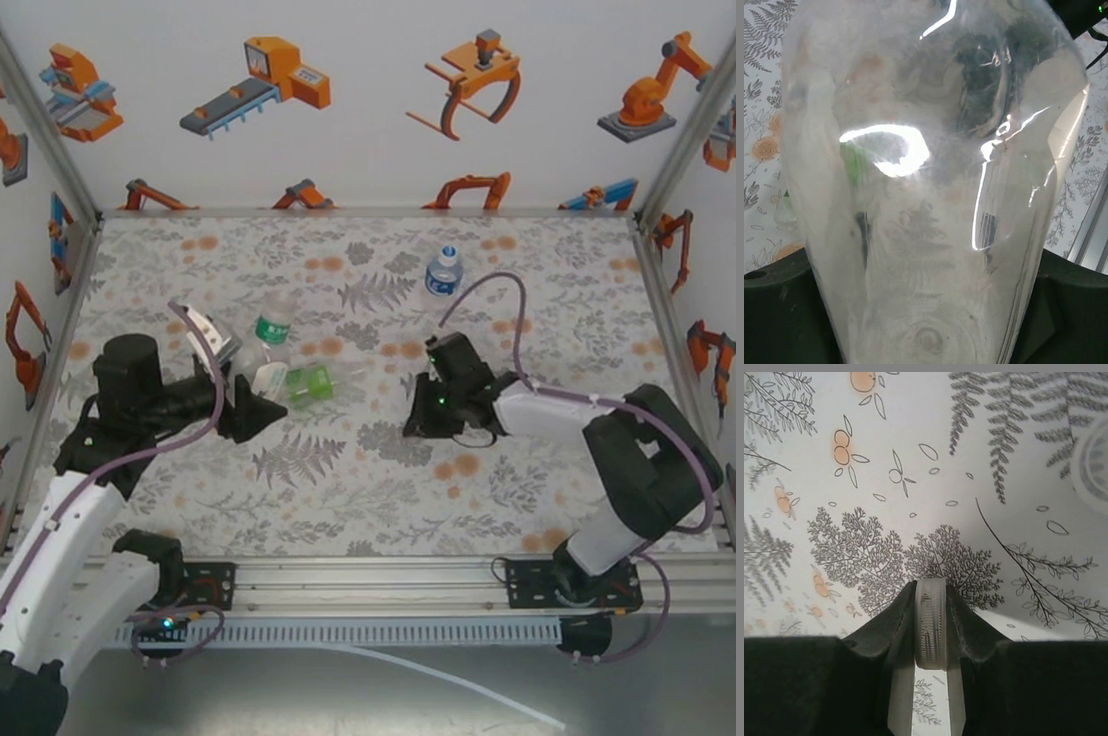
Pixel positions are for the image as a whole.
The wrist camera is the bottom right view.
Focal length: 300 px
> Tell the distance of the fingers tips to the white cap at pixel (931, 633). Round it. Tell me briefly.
3 cm away.
